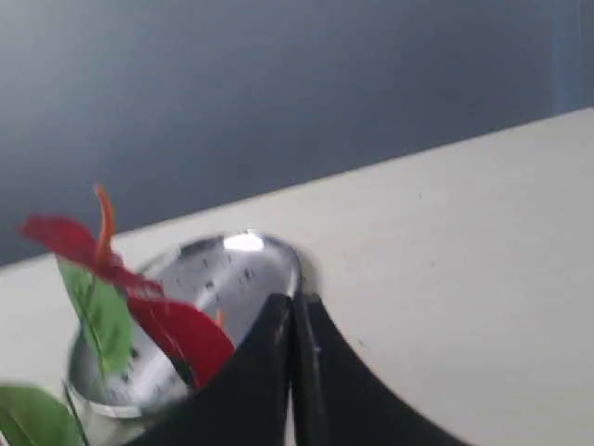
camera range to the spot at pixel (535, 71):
0.943m.
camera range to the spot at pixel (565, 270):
0.394m.
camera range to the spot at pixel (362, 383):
0.076m.
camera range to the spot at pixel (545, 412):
0.293m.
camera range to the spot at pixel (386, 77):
0.951m.
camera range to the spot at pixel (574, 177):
0.509m.
